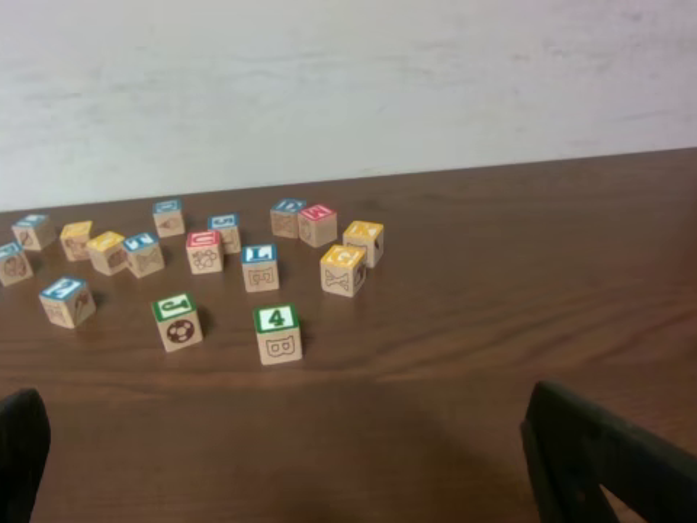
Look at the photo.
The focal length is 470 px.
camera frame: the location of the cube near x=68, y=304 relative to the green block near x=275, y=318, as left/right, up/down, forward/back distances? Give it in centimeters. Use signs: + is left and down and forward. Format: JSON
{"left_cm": 17.2, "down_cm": -0.5, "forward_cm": 5.7}

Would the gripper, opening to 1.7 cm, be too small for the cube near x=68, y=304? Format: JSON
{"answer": true}

